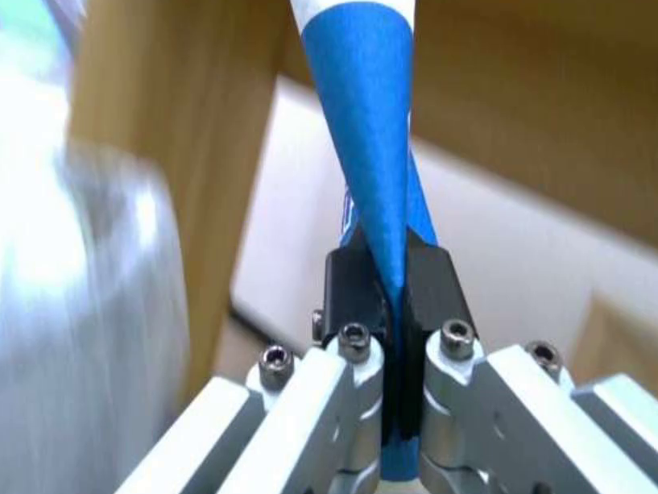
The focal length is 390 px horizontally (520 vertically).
Of point [227, 156] and point [507, 323], the lower depth value goes to point [227, 156].
Of point [97, 10] and point [522, 164], the lower depth value goes to point [97, 10].
Of point [655, 185] and point [254, 293], the lower depth value goes to point [655, 185].
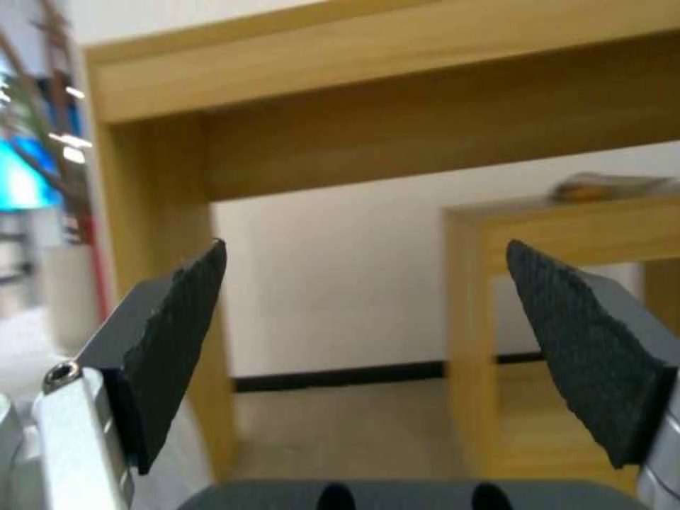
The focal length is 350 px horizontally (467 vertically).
Of point [399, 341] and point [305, 431], the lower depth value goes to point [305, 431].
Of point [400, 54] and point [257, 233], the lower depth value goes to point [400, 54].
Of point [172, 149] and point [365, 284], the lower depth value goes to point [172, 149].
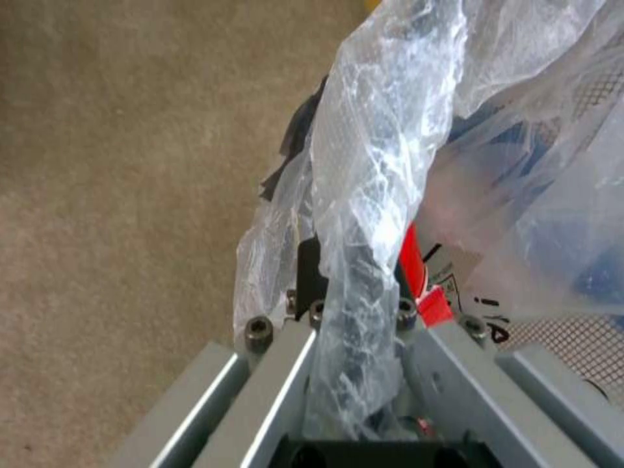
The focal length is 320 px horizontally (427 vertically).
Of point [84, 114] and point [454, 390], the lower depth value goes to point [454, 390].
Of point [138, 63] and point [479, 421], the lower depth value goes to point [479, 421].
Of point [190, 407] and point [348, 322], the lower depth value goes to point [190, 407].
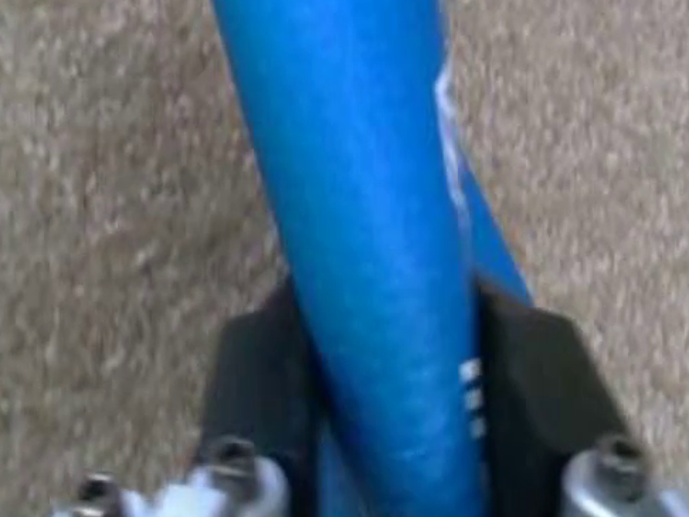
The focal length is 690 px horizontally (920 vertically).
Of point [255, 257] and point [655, 104], the lower depth value goes to point [255, 257].
Of point [644, 70] and point [175, 101], the lower depth value goes to point [175, 101].
Of point [530, 16] and point [220, 393], the lower depth value goes to point [220, 393].
